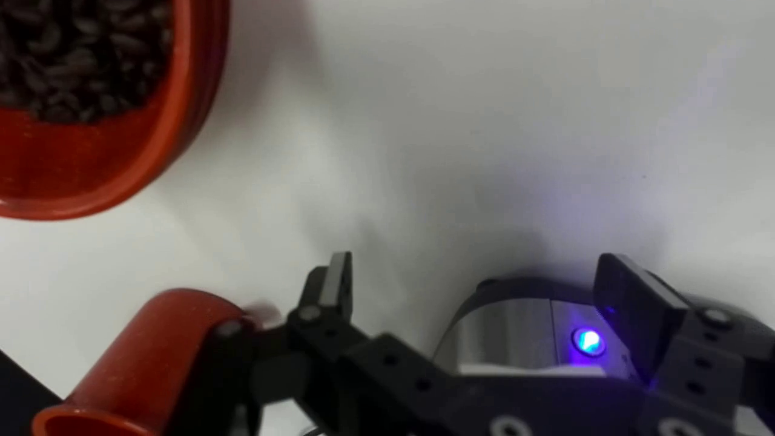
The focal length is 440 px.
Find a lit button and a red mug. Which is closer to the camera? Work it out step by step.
Lit button: pixel (589, 341), depth ≈ 16.0 cm
Red mug: pixel (146, 358), depth ≈ 21.0 cm
Compare the depths: 16.0 < 21.0
Answer: lit button
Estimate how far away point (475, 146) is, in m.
0.165
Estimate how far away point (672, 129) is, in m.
0.147
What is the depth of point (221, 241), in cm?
22.2
